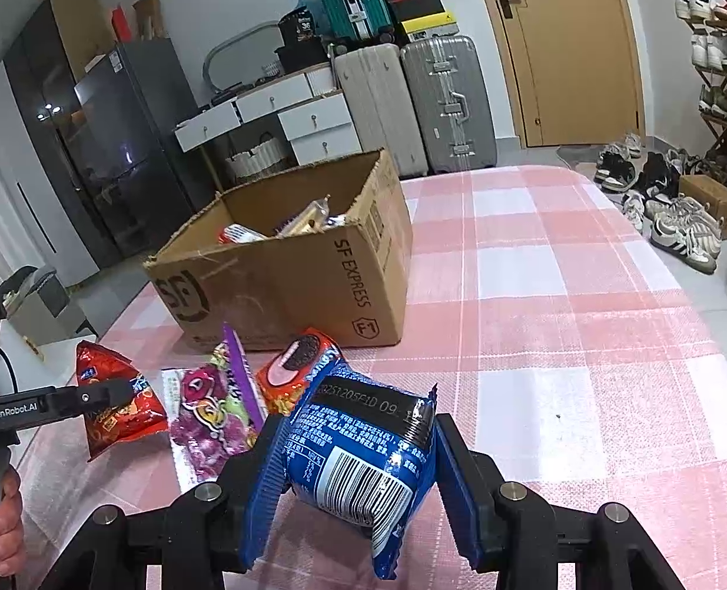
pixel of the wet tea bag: Not in view.
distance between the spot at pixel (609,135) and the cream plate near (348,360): Can't see any cream plate.
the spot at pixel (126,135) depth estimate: 205.1 cm.
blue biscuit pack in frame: YES.
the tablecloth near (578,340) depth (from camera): 23.0 cm.
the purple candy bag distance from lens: 22.3 cm.
